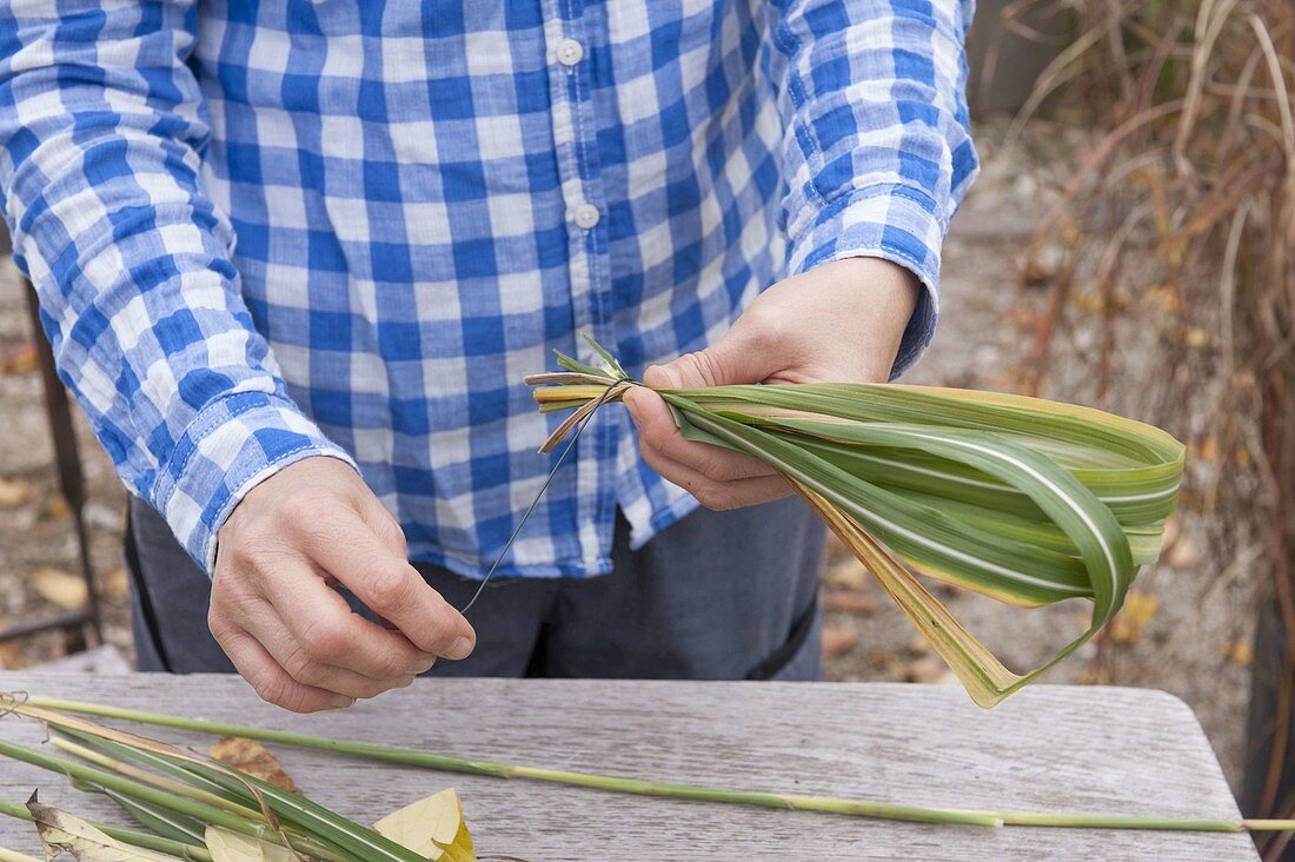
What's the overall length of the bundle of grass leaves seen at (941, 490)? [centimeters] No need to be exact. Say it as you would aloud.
Twenty-nine centimetres

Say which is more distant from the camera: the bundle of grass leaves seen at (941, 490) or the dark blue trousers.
The dark blue trousers

